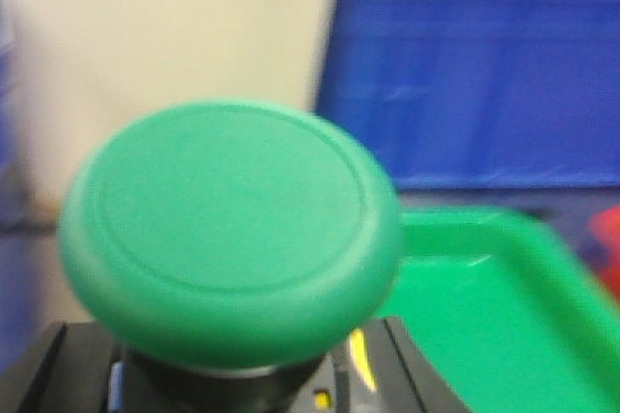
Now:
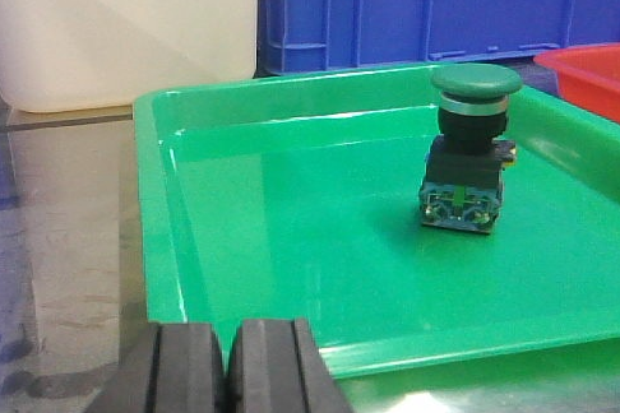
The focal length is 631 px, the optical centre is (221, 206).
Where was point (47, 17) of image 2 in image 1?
[87, 116]
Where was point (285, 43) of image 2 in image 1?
hidden
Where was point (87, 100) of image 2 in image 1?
hidden
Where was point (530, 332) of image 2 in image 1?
out of view
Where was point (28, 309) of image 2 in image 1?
out of view
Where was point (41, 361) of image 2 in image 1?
out of view
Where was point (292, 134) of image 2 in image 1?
hidden
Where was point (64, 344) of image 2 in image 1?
out of view
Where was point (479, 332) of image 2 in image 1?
out of view
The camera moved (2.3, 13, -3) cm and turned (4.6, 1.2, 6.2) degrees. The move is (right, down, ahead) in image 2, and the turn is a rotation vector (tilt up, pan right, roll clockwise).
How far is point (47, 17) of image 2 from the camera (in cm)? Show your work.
Match in image 1: (87, 116)
Lens distortion: small
Corrected for the turn = (87, 116) rotated by (-4.6, -1.2, -6.2) degrees = (68, 182)
Shift in y = 182 − 17 = 165 px
Pixels from centre = 182 − 206 = -24 px
Depth = (focal length × move down − pixels from centre × move ahead) ÷ shift = (631 × 13 − (-24) × (-3)) ÷ 165 = (8203 − 72) ÷ 165 = 8131 ÷ 165 = 49.3 cm
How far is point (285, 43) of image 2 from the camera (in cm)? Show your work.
Match in image 1: hidden, so can't triangulate
Estimated depth ≈ 56.2 cm
